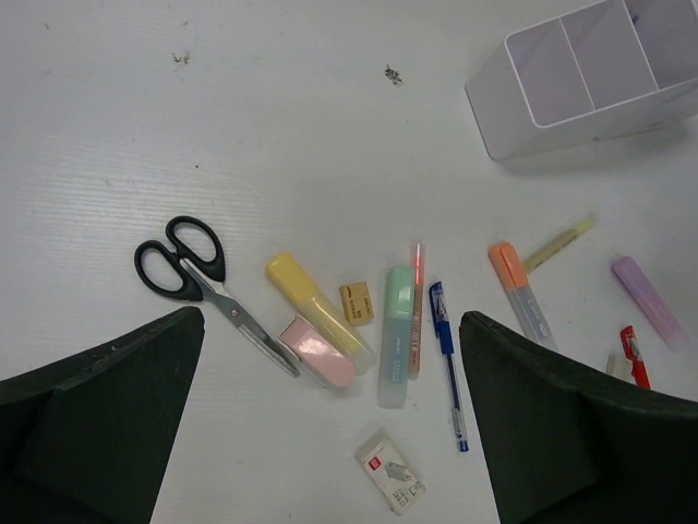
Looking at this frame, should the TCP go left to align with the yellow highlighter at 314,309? yep
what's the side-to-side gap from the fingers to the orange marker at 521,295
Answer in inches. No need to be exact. right 7 in
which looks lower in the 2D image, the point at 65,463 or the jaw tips the point at 65,463
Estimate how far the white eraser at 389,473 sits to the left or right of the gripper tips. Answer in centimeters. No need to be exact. right 4 cm
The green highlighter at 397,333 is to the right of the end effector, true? yep
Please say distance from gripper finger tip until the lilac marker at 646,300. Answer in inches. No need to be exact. 17 in
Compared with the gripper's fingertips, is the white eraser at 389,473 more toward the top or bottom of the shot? bottom
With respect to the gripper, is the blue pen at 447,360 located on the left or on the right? right
